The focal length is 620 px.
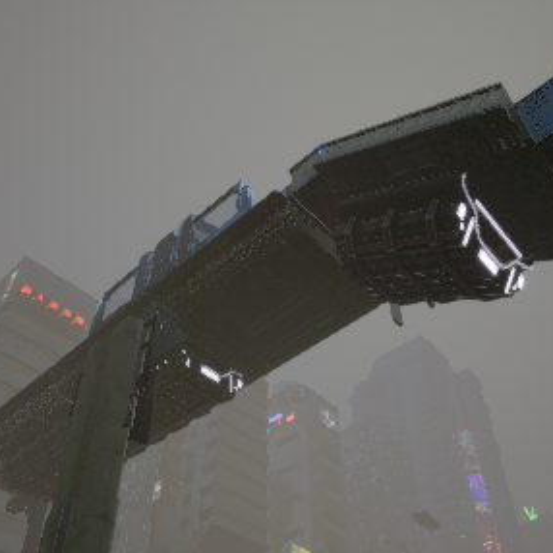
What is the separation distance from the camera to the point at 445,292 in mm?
16411

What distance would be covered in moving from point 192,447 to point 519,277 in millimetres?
65458

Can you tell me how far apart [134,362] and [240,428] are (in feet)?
207

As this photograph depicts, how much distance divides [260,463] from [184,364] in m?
59.7

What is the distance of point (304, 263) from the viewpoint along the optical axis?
1930cm

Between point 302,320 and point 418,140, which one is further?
point 302,320

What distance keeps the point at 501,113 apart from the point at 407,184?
10.6ft

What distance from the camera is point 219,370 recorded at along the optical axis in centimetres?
2119

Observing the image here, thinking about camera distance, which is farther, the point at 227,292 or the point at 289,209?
the point at 227,292

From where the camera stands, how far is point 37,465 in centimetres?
2491

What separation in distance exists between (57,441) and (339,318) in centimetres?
1236

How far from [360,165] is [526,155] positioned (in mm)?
4389

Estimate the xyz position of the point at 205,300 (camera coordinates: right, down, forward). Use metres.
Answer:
(-2.26, 0.93, 20.32)

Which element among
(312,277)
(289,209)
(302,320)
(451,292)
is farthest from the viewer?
(302,320)

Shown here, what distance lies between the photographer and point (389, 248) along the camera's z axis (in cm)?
1579

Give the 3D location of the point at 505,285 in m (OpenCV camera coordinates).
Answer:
(5.79, 0.31, 15.44)

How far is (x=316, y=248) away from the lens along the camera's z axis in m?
18.9

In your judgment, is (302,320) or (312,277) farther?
(302,320)

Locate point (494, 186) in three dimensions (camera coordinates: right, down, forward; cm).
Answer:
(522, -203, 1495)

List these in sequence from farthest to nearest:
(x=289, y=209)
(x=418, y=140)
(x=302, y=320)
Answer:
1. (x=302, y=320)
2. (x=289, y=209)
3. (x=418, y=140)

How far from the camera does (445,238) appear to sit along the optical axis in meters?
14.5

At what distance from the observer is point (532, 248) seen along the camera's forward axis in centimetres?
1635

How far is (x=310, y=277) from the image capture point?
64.6 feet
